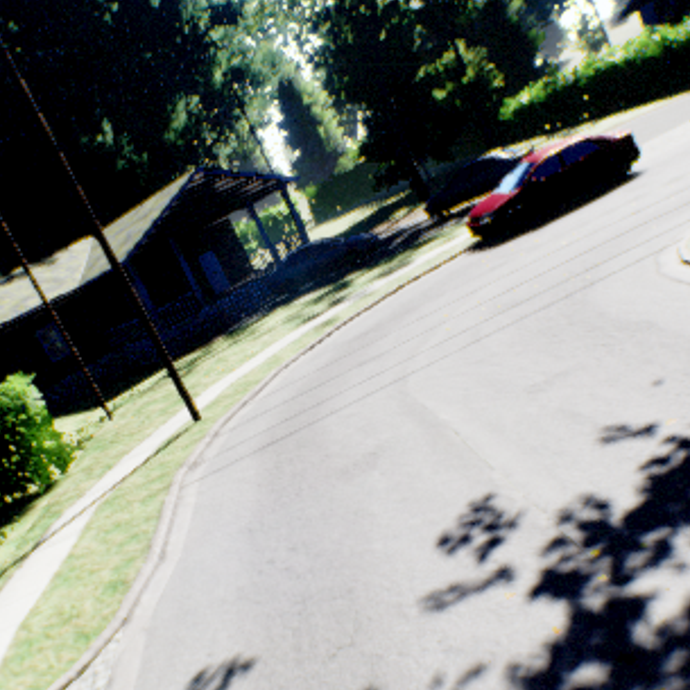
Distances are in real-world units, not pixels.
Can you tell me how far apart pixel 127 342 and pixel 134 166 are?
18.8 metres

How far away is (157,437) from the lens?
54.5 ft

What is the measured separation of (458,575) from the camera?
6.41 meters

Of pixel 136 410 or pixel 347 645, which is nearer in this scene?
pixel 347 645

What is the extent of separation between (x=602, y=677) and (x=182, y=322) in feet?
91.8

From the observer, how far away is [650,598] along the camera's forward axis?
17.1 ft

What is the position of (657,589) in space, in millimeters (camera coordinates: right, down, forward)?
(2184, 1755, 5279)

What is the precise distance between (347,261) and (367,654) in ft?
82.0

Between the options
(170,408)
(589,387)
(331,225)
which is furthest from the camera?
(331,225)

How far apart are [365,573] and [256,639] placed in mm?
1236

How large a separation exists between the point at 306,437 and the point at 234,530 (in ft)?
8.95

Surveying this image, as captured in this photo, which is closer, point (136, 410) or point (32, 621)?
point (32, 621)

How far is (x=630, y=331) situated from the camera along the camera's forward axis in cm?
1033

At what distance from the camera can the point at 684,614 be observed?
495 centimetres

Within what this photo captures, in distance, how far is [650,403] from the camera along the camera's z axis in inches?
317

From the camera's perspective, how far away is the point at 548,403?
30.1 ft

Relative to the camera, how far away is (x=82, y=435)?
2216 centimetres

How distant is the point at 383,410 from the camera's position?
1159cm

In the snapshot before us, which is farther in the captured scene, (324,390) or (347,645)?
(324,390)

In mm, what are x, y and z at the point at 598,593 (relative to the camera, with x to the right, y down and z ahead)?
(1850, 1867, 5473)

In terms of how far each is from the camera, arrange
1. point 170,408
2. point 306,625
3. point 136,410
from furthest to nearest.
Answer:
point 136,410
point 170,408
point 306,625

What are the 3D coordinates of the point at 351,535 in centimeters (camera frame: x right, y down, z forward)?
(4, 214, 798)

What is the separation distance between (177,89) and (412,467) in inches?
2214
